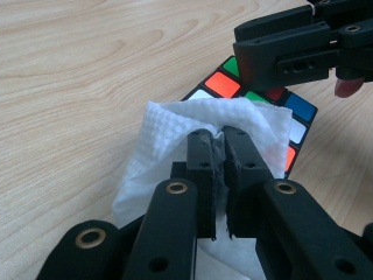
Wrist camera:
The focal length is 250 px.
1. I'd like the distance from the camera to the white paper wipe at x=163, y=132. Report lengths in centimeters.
9.8 centimeters
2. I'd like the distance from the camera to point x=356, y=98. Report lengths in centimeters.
25.3 centimeters
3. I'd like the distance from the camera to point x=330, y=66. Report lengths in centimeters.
10.5 centimeters
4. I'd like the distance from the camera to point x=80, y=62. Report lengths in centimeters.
18.9 centimeters
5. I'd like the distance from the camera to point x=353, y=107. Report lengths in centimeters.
24.2 centimeters
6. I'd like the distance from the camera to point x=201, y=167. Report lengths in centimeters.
7.1 centimeters
